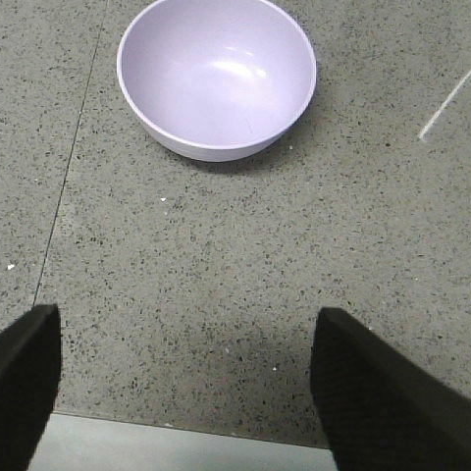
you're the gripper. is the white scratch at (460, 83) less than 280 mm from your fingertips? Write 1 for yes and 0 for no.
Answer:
0
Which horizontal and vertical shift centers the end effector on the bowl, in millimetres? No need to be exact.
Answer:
23 mm right / 41 mm up
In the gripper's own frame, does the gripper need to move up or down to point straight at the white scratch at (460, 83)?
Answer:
up
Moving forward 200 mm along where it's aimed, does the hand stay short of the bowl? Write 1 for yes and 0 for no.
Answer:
1
